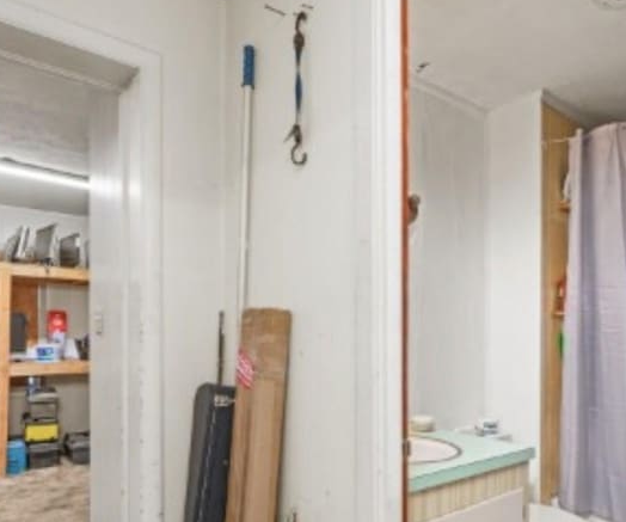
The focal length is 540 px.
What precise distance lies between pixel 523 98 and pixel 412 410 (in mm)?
1632

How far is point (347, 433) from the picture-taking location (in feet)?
4.23

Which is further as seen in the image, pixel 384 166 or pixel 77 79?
pixel 77 79

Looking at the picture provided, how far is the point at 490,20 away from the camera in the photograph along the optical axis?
2.10 m

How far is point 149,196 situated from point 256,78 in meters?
0.51

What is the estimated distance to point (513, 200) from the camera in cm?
274

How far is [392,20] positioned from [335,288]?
0.64m

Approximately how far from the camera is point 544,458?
8.48 feet

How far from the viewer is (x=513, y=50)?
2.30 meters

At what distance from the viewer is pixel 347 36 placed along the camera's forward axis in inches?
52.1

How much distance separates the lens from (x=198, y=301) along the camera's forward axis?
1819 millimetres

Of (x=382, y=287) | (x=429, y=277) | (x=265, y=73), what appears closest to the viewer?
(x=382, y=287)

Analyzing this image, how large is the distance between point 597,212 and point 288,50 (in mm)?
1811

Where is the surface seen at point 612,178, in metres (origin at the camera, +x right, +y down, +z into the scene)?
(1.42, -0.39, 2.54)

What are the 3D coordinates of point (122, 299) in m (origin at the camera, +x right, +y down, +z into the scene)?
(-0.65, 0.13, 1.84)

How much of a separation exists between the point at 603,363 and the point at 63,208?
192 inches

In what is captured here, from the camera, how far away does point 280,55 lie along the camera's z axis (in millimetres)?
1606

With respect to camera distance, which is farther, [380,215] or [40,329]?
[40,329]

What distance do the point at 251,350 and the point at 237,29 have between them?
3.62ft

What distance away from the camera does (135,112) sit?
176 centimetres

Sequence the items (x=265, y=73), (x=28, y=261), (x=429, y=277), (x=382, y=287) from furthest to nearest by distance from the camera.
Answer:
(x=28, y=261), (x=429, y=277), (x=265, y=73), (x=382, y=287)

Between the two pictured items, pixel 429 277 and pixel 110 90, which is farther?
pixel 429 277

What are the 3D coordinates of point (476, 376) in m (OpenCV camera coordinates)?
(0.82, 0.58, 2.71)
